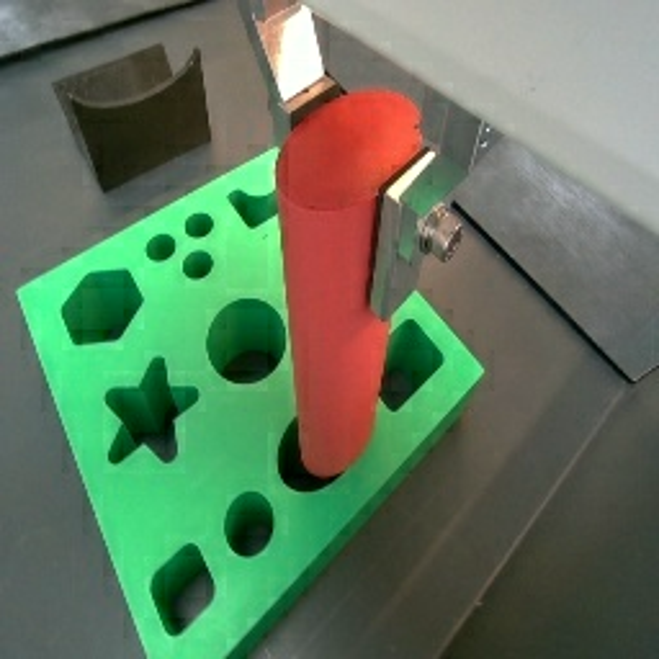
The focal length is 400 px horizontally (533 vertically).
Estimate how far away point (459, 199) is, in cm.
40.9
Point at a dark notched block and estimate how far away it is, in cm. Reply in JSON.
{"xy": [132, 114], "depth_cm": 37.2}
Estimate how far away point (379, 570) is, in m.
0.257
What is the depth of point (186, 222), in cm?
31.6
